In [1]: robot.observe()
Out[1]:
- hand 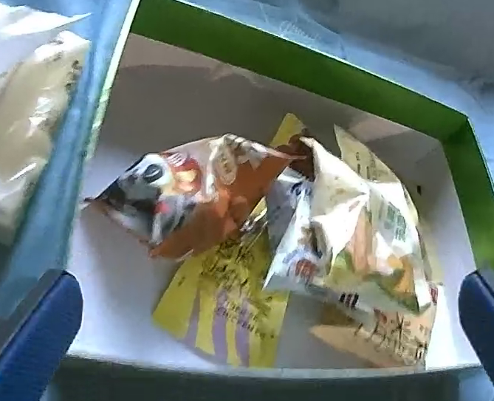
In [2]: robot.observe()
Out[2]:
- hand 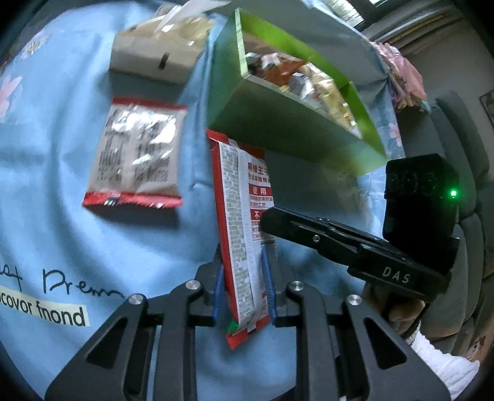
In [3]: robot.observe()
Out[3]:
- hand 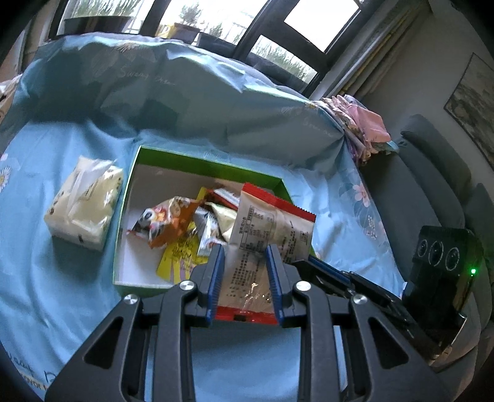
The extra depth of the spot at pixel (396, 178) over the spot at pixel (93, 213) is 55.1 centimetres.
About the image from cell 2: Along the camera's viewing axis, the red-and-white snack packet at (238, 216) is 10.7 centimetres out.
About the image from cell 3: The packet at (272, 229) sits 13.0 centimetres from the camera.
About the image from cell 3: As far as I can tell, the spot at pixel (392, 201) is 70.6 centimetres from the camera.
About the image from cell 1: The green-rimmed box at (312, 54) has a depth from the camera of 27.9 centimetres.
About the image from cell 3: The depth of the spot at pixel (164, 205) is 23.3 centimetres.
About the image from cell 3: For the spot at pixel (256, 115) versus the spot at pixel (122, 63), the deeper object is the spot at pixel (256, 115).
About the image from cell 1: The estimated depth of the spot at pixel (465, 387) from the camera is 28.2 centimetres.
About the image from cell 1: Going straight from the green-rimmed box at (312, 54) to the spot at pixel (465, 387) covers 26.0 centimetres.
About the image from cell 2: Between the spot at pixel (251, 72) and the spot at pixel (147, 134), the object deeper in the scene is the spot at pixel (251, 72).
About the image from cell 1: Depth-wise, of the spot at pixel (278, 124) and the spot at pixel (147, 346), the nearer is the spot at pixel (147, 346).
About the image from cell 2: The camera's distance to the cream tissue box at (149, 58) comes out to 12.1 centimetres.
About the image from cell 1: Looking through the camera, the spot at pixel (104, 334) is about 21.0 centimetres away.
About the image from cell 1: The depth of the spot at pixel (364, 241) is 21.1 centimetres.
